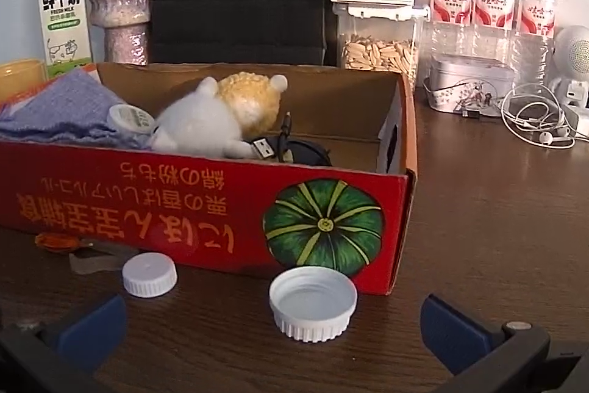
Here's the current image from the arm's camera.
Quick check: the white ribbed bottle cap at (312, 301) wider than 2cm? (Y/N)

Y

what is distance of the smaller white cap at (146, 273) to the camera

23.3cm

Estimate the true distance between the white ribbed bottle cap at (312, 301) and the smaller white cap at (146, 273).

9.0cm

